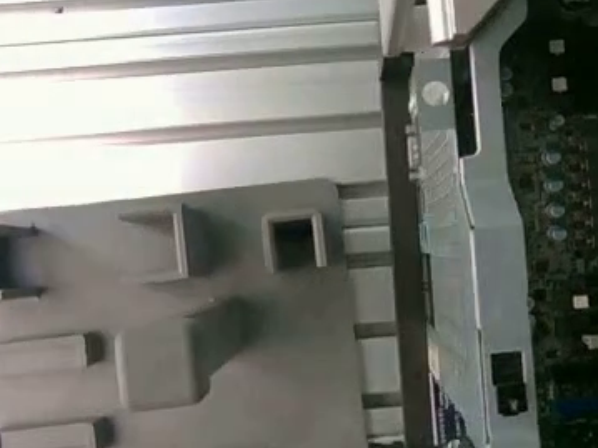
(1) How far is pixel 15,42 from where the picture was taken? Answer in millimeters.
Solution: about 394 millimeters
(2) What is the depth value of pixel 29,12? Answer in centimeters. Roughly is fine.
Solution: about 39 centimeters
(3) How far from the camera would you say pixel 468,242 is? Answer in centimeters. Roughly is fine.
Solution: about 21 centimeters
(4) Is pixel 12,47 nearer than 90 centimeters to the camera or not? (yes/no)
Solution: yes
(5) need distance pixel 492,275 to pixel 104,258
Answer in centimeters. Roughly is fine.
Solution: about 24 centimeters
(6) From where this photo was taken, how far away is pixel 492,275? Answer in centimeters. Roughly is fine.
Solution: about 20 centimeters
